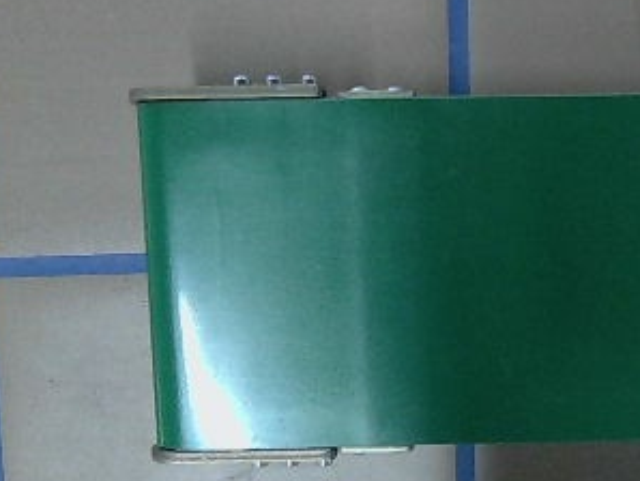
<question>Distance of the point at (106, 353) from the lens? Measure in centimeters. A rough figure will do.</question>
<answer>Looks like 52 cm.</answer>
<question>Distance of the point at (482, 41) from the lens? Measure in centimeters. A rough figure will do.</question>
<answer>Estimated at 49 cm.</answer>
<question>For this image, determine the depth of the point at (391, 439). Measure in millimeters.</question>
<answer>I'd estimate 426 mm.</answer>
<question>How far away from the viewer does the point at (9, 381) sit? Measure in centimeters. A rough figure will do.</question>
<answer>The point at (9, 381) sits about 52 cm away.</answer>
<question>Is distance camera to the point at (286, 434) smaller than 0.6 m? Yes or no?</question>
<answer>Yes.</answer>
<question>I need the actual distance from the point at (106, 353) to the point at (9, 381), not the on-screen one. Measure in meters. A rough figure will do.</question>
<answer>Approximately 0.05 m.</answer>
